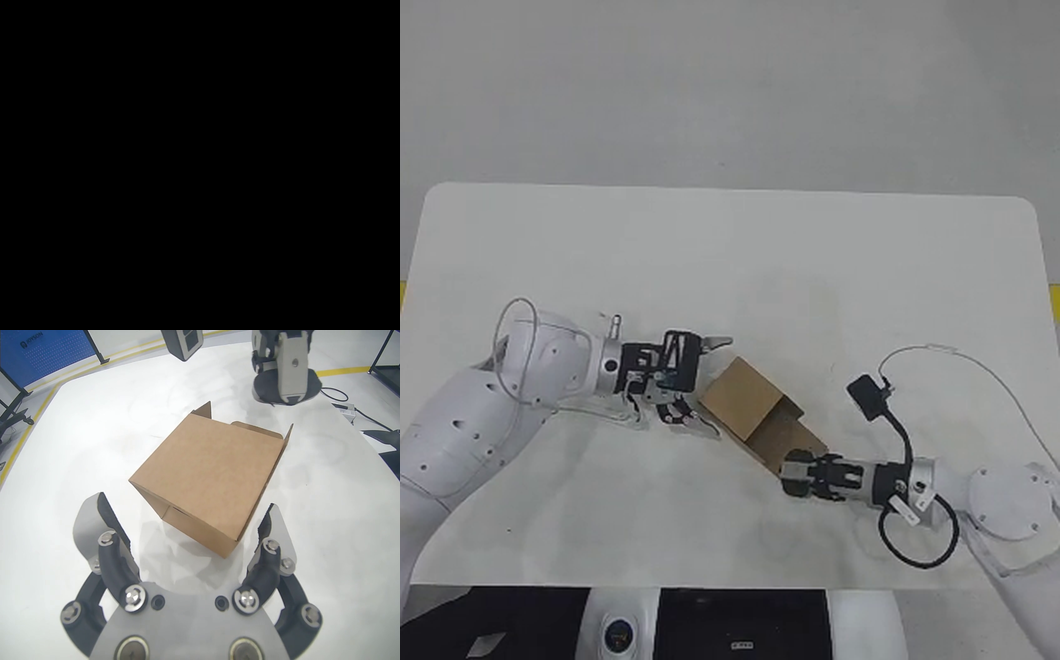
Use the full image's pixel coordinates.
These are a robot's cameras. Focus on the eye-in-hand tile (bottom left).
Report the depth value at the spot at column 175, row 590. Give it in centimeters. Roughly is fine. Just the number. 14
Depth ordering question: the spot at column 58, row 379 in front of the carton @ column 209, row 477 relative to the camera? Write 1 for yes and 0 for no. 0
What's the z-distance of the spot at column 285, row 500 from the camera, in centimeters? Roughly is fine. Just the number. 16
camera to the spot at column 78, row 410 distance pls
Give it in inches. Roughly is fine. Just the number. 13
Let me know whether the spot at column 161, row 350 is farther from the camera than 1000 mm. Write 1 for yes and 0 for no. 1
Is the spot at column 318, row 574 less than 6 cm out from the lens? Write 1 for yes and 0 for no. 0
